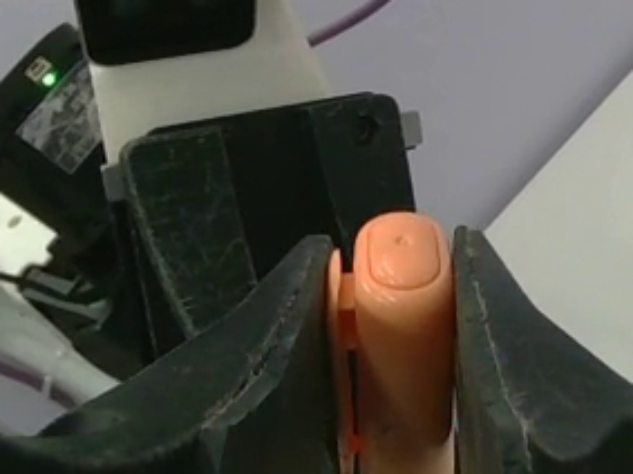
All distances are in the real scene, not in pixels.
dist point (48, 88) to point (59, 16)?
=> Close to 45.1 centimetres.
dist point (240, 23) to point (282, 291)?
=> Close to 12.5 centimetres.
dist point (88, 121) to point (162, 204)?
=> Close to 9.3 centimetres.
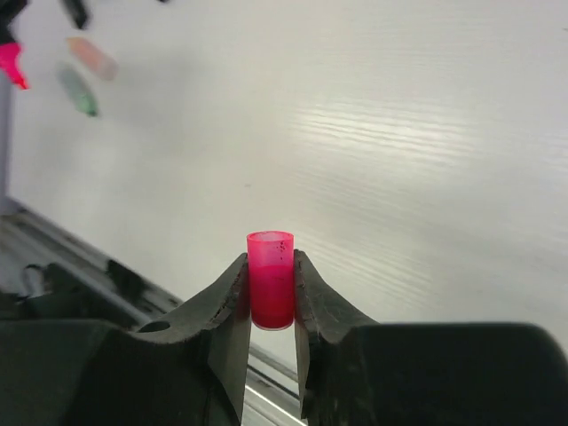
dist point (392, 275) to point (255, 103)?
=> Close to 17.6 centimetres.
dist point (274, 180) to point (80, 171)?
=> Close to 30.7 centimetres.
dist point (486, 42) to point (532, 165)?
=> Close to 7.6 centimetres.
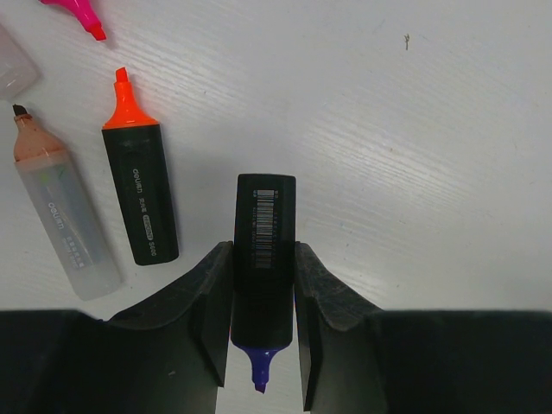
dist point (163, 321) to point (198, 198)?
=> Close to 12.6 centimetres.
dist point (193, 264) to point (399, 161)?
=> Close to 13.6 centimetres.
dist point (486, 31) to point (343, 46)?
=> Close to 8.6 centimetres.
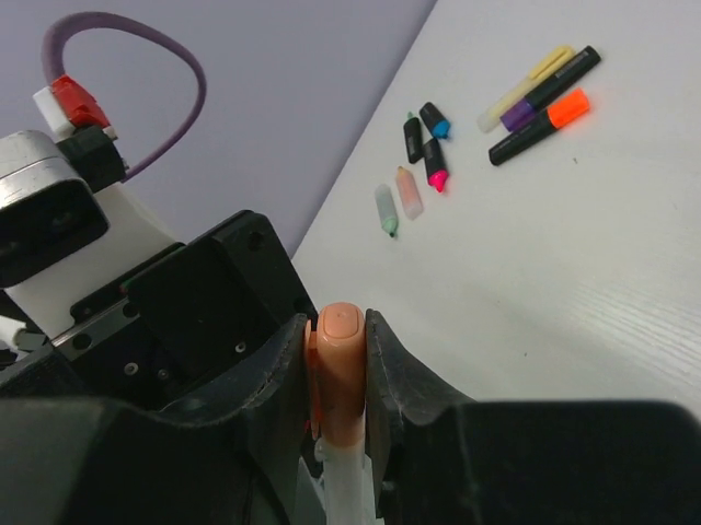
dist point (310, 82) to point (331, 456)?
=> Close to 67.1 centimetres.
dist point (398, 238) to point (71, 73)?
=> Close to 49.5 centimetres.
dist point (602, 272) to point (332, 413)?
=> Close to 27.5 centimetres.
